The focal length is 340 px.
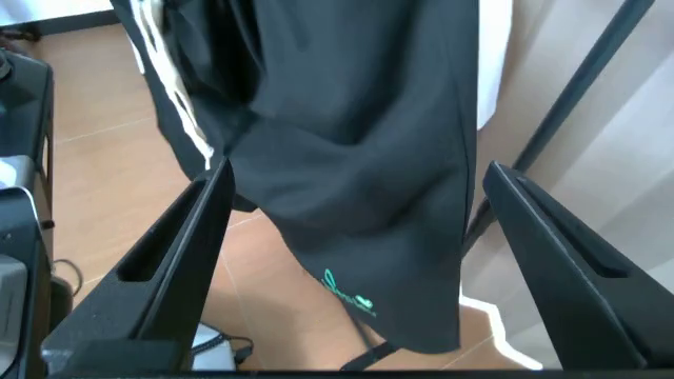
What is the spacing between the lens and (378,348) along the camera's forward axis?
1.151 metres

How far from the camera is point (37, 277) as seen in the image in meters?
0.356

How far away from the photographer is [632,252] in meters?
0.799

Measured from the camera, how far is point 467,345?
122.3 centimetres

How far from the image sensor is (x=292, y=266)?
129.6cm

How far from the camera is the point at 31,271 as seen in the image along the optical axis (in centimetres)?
35.6
